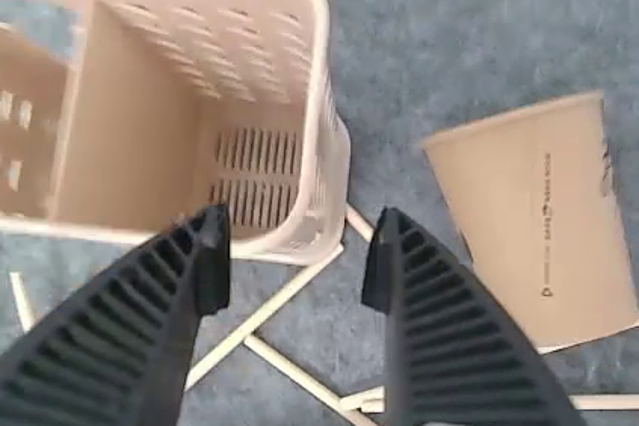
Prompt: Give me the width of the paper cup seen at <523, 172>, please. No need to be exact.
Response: The estimated width of the paper cup seen at <523, 172> is 5 cm.

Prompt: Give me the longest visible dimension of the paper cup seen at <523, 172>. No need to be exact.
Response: The longest measurement of the paper cup seen at <523, 172> is around 9 cm.

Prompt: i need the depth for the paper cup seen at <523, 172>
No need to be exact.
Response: Along the camera's viewing axis, the paper cup seen at <523, 172> is 25 cm out.

